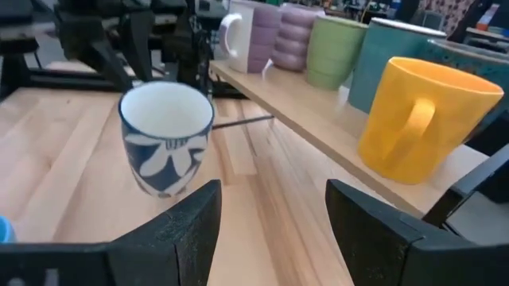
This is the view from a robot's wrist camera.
Query: 19 cm wide hole, the blue-patterned white mug at x=165, y=110 pass or not
Answer yes or no.
Result: yes
Query: To pick up the handle at x=423, y=110, how wide is it across?
Result: I'd say 1.5 cm.
Query: Is the handle at x=423, y=110 or the purple mug at x=250, y=25 the nearer one?
Result: The handle.
Query: Guess how far the teal mug at x=394, y=39 is from the lens.
Result: About 31.4 cm from the camera.
Query: Give the true size of the blue-patterned white mug at x=165, y=110 along its longest axis.
Result: Probably 11.7 cm.
